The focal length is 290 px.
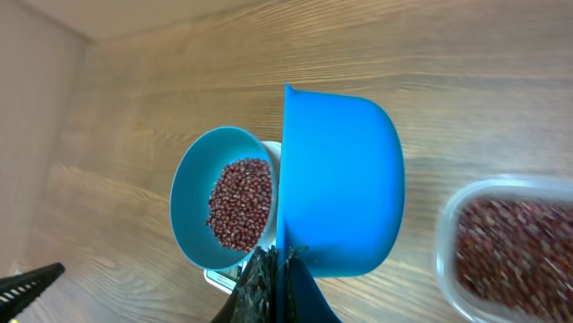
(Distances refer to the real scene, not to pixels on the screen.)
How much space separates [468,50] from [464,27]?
31mm

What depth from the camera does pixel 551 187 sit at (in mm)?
214

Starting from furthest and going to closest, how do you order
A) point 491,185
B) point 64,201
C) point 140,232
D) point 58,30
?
point 58,30
point 64,201
point 140,232
point 491,185

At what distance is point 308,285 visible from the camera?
0.068 m

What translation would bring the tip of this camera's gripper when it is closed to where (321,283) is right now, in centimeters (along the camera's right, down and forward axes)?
(4.7, 11.8, 26.3)

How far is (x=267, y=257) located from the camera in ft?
0.278

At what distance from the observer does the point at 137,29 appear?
74.0 centimetres

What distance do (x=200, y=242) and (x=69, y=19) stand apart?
0.786m

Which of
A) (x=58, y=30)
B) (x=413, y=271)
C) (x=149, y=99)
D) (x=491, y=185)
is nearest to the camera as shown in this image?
(x=491, y=185)

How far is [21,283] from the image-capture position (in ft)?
0.913

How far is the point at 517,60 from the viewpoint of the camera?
0.981 ft

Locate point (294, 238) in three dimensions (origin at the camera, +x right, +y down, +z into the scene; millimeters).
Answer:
(3, 26, 98)

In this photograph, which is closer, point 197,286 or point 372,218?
point 372,218

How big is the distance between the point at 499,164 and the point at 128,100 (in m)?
0.729

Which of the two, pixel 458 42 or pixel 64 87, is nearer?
pixel 458 42

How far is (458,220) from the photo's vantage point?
0.259 metres

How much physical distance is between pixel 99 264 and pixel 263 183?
47.9cm

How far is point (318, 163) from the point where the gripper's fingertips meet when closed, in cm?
3.6

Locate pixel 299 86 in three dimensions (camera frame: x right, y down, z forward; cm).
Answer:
(2.3, -11.1, 43.9)

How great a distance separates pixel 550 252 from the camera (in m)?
0.224

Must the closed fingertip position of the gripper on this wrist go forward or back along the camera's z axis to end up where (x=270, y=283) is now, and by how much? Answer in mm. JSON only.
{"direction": "back", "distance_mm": 23}

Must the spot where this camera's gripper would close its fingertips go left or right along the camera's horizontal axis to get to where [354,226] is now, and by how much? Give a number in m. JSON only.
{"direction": "right", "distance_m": 0.025}

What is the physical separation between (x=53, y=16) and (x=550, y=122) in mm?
1073

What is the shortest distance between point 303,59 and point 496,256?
13.50 inches

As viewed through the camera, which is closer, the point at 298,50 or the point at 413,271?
the point at 413,271

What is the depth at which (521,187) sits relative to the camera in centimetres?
22.2

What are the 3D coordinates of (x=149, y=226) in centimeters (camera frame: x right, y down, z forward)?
(-25.6, 12.7, 55.2)
